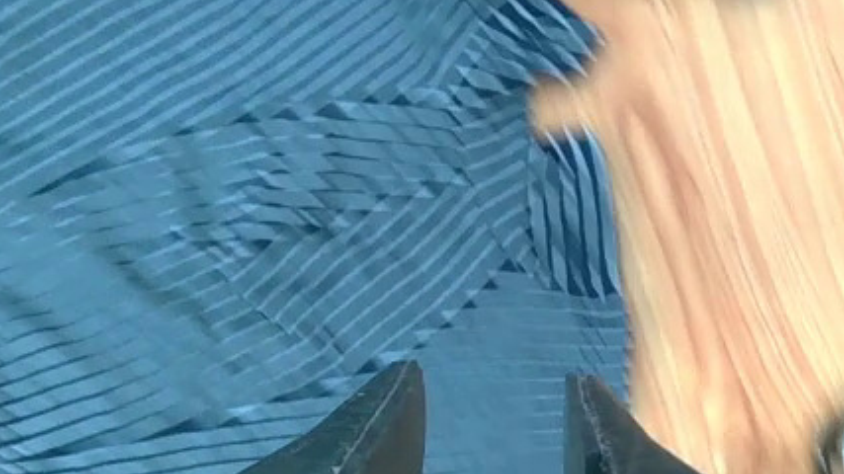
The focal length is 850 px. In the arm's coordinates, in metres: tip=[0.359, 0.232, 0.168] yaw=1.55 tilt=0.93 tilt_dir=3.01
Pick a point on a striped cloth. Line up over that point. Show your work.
Striped cloth: at (210, 196)
Spot straight below the gripper: (450, 356)
Offset right in the picture ≈ -0.082 m
Offset up in the picture ≈ 0.056 m
Picture right, in the arm's axes = (cos(yaw), sin(yaw)) = (cos(1.55), sin(1.55)) = (0.021, 1.000)
Picture up, in the arm's axes = (-sin(yaw), cos(yaw)) = (-1.000, 0.021)
Move = offset right × picture right + offset up × picture up = -0.082 × (0.021, 1.000) + 0.056 × (-1.000, 0.021) = (-0.058, -0.081) m
Goal = tip + move = (0.359, 0.232) + (-0.058, -0.081) = (0.301, 0.151) m
Distance to move = √((-0.058)² + (-0.081)²) = 0.100 m
Lined up to begin with (within 0.02 m)? 0.100 ≥ 0.02, so no
